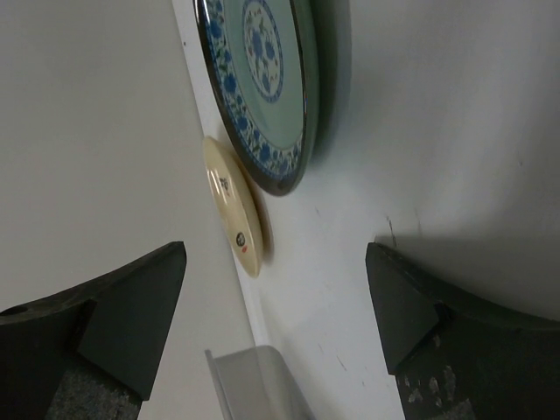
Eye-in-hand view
Along the camera's viewing axis, the point at (129, 183) is 18 inches out.
Checking the point at (7, 202) against the point at (310, 109), the farther from the camera turns out to be the point at (7, 202).
For the point at (465, 24) versus the point at (335, 103), closer to the camera is the point at (465, 24).
Of the point at (388, 359) and the point at (92, 378), the one sitting further away is the point at (388, 359).
Measured in 3D, the distance from the point at (129, 183) to the point at (92, 378) is 16 inches.
Taking depth into account, the point at (7, 202) and the point at (465, 24) are 19 inches apart.
